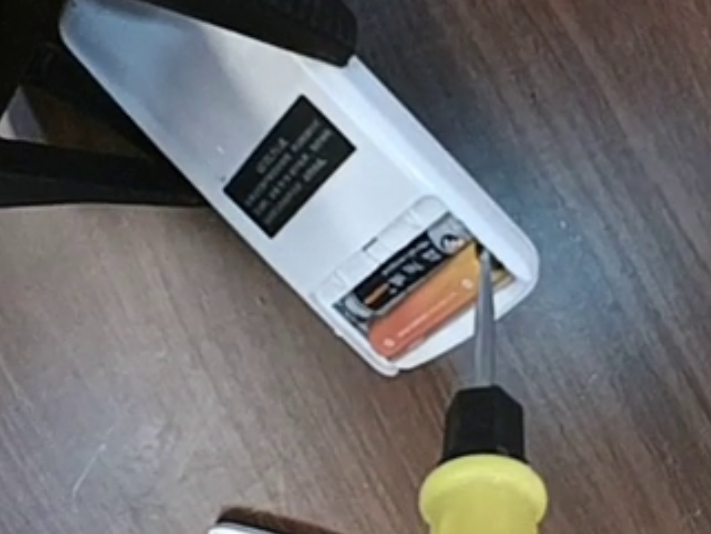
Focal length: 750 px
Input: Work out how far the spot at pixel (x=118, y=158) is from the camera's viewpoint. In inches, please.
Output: 7.0 in
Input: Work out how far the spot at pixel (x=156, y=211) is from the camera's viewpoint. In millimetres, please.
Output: 204 mm
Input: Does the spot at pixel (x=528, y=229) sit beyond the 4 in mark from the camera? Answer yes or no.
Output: Yes
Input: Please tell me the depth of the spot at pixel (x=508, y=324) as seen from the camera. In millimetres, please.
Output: 202 mm
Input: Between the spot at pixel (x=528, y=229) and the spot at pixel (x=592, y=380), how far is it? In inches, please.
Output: 1.8 in
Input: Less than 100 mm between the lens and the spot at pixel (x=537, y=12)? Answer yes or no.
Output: No
